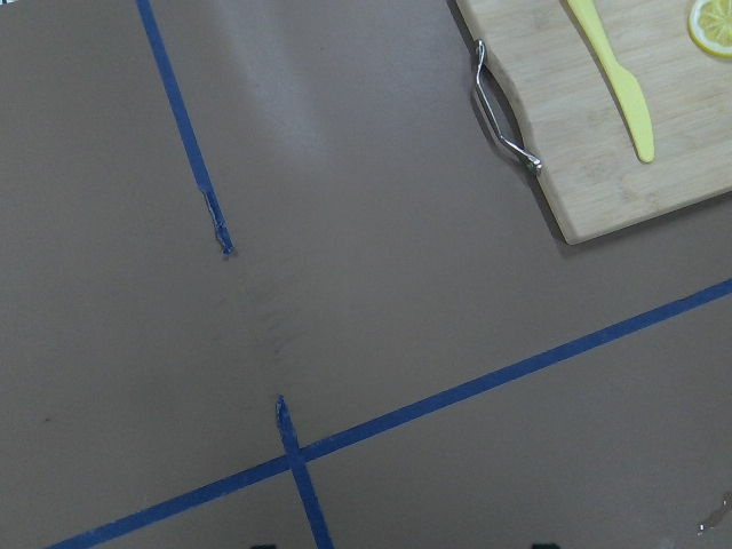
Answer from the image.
The distance from the camera to the point at 520,356 is 37.6 centimeters.
The point at 550,243 is at a depth of 39.7 centimeters.
Measured from the camera, the point at 414,324 is 37.6 centimeters away.
Measured from the camera, the point at 26,341 is 35.7 centimeters away.
The segment joining the point at 138,127 and the point at 26,341 has a length of 17.0 centimeters.
